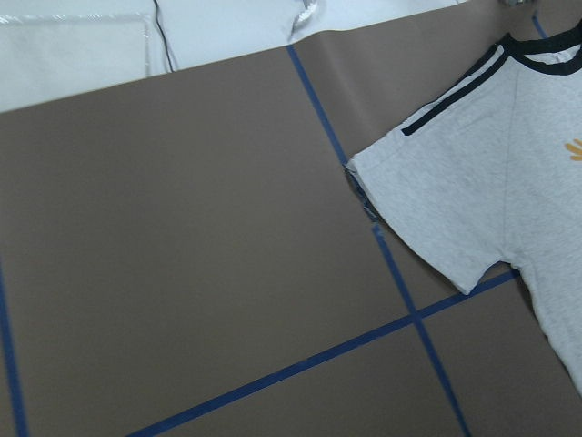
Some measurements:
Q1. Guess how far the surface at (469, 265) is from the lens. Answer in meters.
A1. 0.505 meters.

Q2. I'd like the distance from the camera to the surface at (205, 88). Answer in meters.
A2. 0.547 meters.

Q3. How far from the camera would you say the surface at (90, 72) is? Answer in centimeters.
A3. 64.9 centimeters.

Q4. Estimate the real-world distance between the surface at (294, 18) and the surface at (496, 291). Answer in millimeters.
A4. 556 millimeters.

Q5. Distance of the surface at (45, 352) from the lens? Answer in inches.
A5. 16.5 inches.

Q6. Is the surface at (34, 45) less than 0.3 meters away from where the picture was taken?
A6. No.

